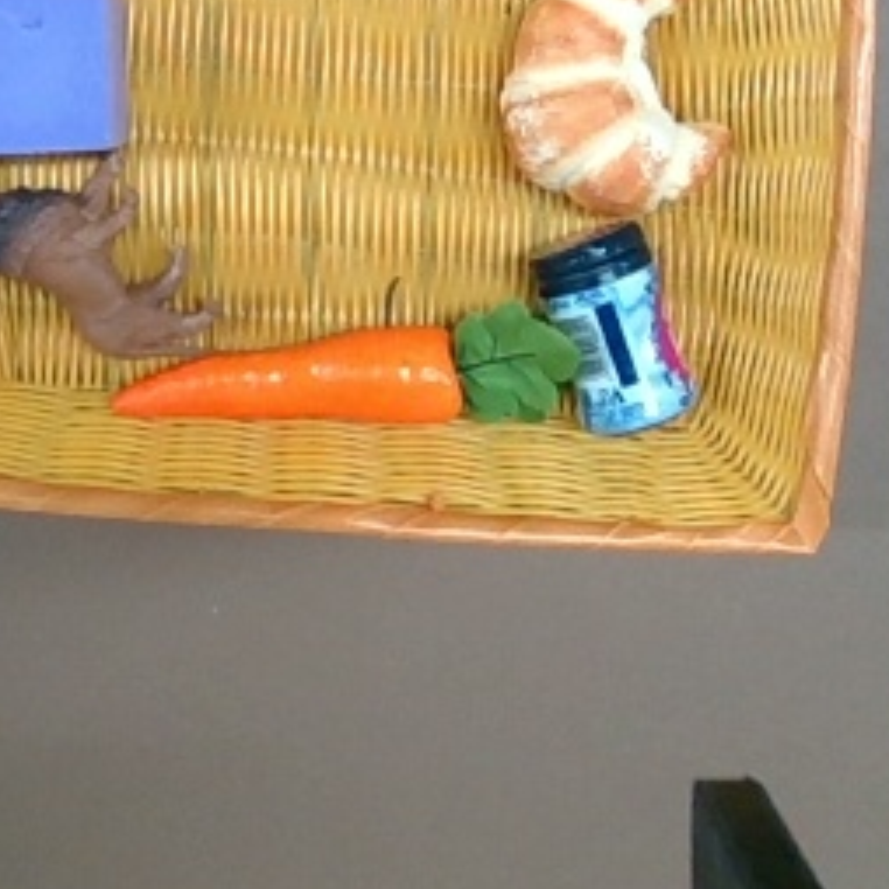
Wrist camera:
From the image, the width of the small can near 596,278 is estimated at 3.7 cm.
Lengthwise, the small can near 596,278 comes in at around 7.9 cm.
Going straight from the brown toy animal near 43,236 to the small can near 596,278 covers 21.8 cm.
The brown toy animal near 43,236 sits 53.6 cm from the camera.
From the carrot near 369,372 to the croissant near 596,138 it is 12.9 cm.
